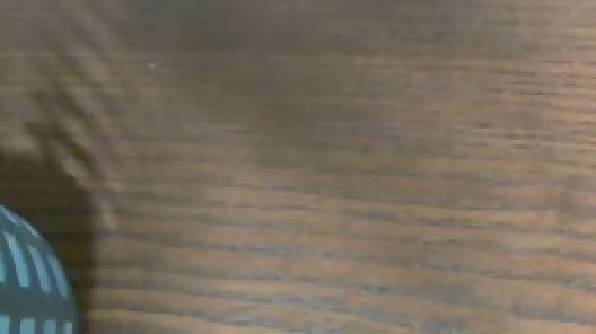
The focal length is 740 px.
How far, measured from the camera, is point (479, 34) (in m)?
0.349

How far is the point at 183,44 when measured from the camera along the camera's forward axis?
1.174 ft

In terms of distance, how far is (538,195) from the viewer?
33.0 centimetres

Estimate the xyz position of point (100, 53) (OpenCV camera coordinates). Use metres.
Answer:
(-0.092, -0.053, 0.360)

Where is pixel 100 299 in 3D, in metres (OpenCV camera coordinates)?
(-0.088, 0.060, 0.333)

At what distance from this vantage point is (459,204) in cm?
33.1

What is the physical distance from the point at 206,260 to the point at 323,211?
58 millimetres

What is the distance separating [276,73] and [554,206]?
0.469 feet

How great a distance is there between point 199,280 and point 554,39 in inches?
7.90

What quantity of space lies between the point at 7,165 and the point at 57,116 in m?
0.032

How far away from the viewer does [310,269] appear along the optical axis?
0.330 metres

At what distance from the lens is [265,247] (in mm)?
333

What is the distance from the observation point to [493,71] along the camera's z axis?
34.4cm

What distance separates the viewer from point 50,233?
0.342 metres

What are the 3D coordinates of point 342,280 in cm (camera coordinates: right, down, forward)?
(2.0, 5.2, 32.7)

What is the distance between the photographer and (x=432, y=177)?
1.100 feet

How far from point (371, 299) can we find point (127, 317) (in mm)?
110
